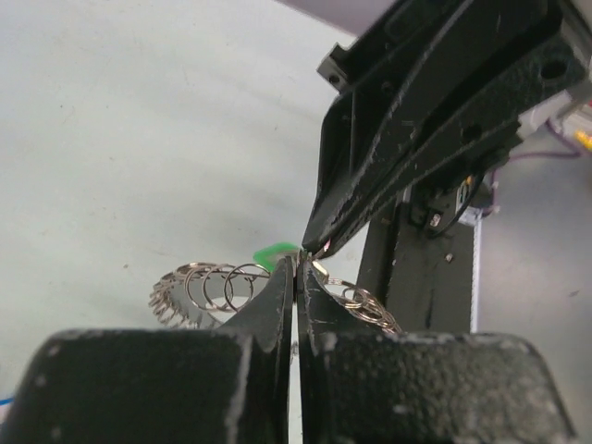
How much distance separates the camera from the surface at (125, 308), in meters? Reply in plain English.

From the lens, the surface at (125, 308) is about 0.356 m away.

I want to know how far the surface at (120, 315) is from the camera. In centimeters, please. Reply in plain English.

The estimated depth of the surface at (120, 315) from the camera is 35.2 cm.

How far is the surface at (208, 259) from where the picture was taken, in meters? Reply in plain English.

The camera is separated from the surface at (208, 259) by 0.400 m.

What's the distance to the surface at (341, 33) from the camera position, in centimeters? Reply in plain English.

From where the picture was taken, the surface at (341, 33) is about 64.3 cm away.

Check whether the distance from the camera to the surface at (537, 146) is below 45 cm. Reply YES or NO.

NO

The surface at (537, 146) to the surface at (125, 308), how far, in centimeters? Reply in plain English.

Measured point to point, the surface at (537, 146) and the surface at (125, 308) are 72.0 cm apart.

